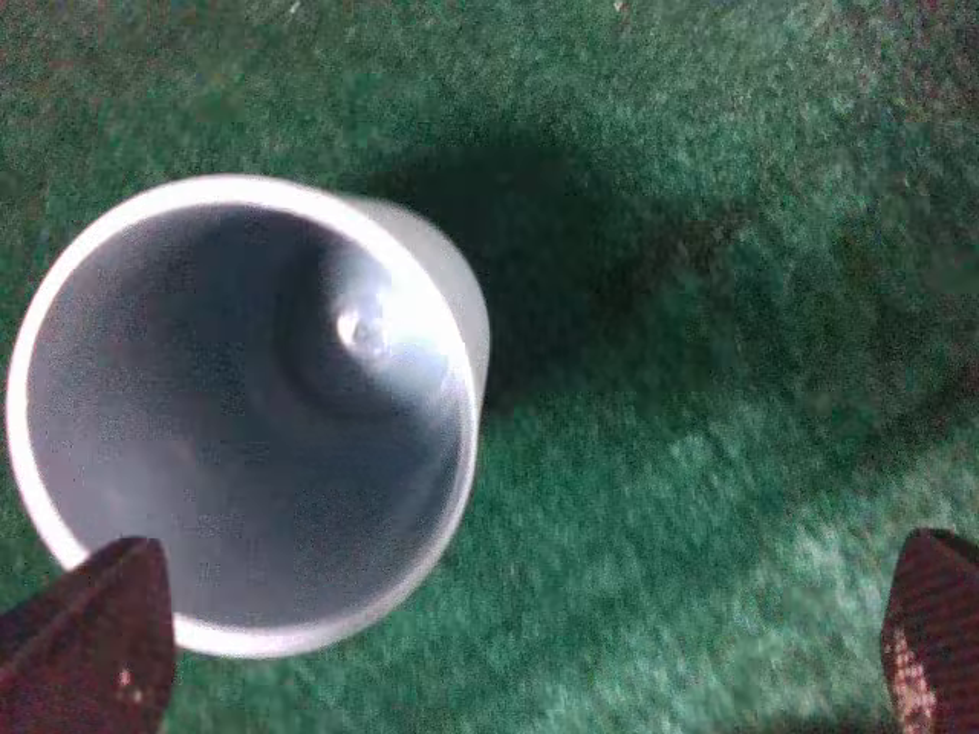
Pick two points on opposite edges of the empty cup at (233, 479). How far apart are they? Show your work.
True size ~ 7.7 cm
Edge pixels: (212, 655), (271, 179)
Size in pixels = sqrt((271 - 212)**2 + (655 - 179)**2) = 480 px
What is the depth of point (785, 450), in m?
0.252
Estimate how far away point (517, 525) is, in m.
0.259
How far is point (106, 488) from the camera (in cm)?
16.4
